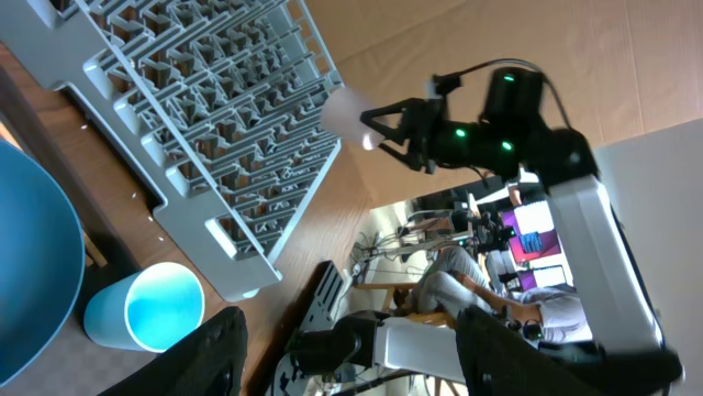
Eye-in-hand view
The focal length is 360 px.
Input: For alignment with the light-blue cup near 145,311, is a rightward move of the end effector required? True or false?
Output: False
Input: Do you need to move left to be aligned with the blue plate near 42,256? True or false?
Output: True
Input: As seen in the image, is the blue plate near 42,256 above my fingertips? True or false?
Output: True
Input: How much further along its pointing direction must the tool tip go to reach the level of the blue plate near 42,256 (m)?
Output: 0.171
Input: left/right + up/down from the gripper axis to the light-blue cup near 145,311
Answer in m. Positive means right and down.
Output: (-0.209, 0.186)
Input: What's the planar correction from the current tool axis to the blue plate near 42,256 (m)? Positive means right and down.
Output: (-0.259, 0.101)
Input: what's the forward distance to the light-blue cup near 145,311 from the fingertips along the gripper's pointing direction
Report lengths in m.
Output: 0.197
